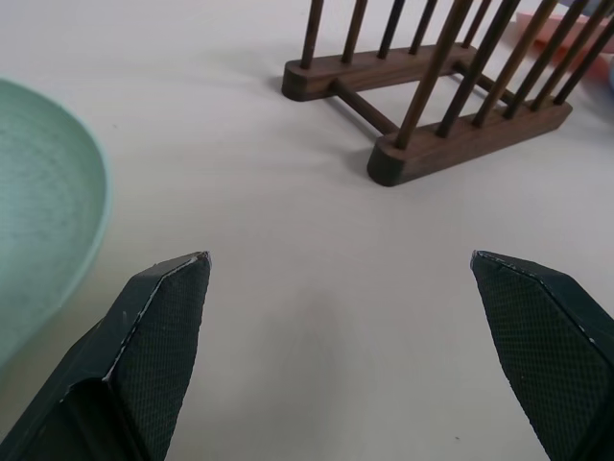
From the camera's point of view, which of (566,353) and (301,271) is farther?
(301,271)

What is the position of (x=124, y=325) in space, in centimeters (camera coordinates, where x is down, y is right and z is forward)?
(1.6, -3.1, 6.4)

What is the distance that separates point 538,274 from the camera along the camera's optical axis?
0.078 m

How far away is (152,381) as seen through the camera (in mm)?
67

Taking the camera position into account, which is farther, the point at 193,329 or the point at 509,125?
the point at 509,125

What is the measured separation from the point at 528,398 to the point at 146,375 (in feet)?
0.248

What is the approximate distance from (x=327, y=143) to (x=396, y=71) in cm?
12.0

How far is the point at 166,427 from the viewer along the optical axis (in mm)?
71

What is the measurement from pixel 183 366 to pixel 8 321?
0.080 meters

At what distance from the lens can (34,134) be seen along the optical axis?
0.539ft

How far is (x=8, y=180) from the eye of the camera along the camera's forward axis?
16.0 centimetres

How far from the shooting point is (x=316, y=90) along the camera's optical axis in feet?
0.880

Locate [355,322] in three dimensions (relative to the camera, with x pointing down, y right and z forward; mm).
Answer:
(37, 19, 154)

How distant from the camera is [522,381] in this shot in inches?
3.15

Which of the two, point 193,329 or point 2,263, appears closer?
point 193,329

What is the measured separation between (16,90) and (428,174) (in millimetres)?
216

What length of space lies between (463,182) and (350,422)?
0.170 metres

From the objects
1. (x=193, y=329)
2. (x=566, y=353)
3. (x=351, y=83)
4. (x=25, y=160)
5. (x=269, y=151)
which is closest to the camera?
(x=566, y=353)

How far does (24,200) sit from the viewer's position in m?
0.155

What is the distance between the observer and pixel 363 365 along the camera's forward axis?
142 millimetres

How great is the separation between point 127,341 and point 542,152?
0.317 meters

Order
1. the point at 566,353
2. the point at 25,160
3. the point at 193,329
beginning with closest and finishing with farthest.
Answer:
the point at 566,353
the point at 193,329
the point at 25,160

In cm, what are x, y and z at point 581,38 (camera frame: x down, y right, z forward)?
(-12.9, 18.4, 25.1)
